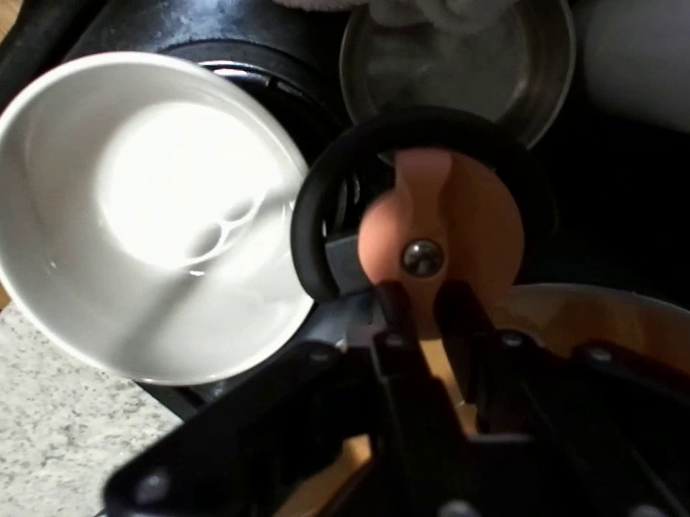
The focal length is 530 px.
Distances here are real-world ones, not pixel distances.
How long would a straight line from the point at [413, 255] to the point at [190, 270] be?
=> 185 millimeters
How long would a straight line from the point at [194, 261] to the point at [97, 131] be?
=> 88 millimeters
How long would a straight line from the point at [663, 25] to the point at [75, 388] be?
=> 450 millimeters
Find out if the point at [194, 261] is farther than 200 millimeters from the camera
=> Yes
